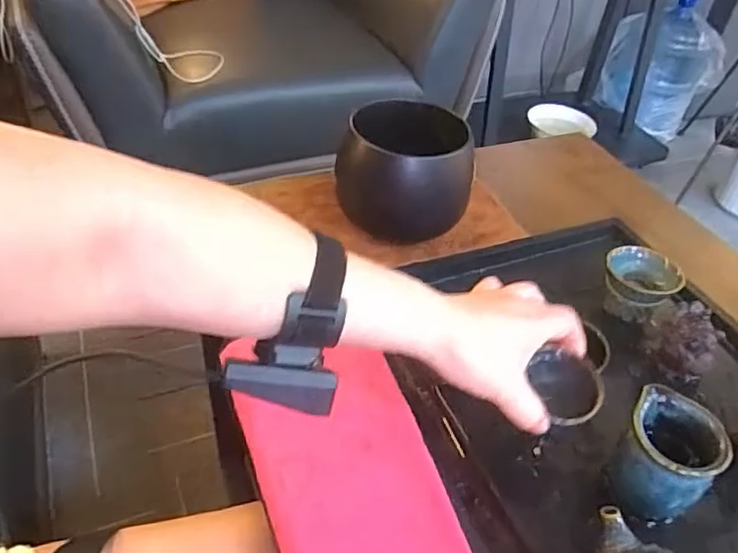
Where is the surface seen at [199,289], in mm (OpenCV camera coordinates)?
(-87, 7, 317)

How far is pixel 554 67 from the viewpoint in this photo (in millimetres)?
2066

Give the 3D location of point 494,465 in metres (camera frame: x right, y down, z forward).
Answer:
(0.102, 0.154, 0.495)

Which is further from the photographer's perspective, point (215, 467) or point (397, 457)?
point (215, 467)

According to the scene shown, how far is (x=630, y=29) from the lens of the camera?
1918mm

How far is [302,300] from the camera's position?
35.0 cm

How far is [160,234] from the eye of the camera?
11.59 inches

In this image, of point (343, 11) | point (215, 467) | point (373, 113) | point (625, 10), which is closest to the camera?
point (373, 113)

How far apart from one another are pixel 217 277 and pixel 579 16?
6.546 ft

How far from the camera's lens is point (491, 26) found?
142.3cm

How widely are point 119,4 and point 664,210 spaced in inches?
40.25

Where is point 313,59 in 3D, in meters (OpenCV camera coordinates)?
(-0.142, -0.562, 1.584)

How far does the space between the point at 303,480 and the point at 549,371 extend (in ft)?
0.67

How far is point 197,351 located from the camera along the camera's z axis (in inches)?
47.76

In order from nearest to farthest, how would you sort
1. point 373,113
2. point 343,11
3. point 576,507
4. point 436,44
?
point 576,507
point 373,113
point 436,44
point 343,11

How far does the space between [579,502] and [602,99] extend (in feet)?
6.00

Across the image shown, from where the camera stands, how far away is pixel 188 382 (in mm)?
1147

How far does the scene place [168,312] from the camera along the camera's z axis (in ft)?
1.04

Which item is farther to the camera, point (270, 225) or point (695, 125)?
point (695, 125)

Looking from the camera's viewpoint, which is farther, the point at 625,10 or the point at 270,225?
the point at 625,10

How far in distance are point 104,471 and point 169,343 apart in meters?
0.28

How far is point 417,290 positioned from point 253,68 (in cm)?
135.4

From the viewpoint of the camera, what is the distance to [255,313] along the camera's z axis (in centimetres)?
33.9
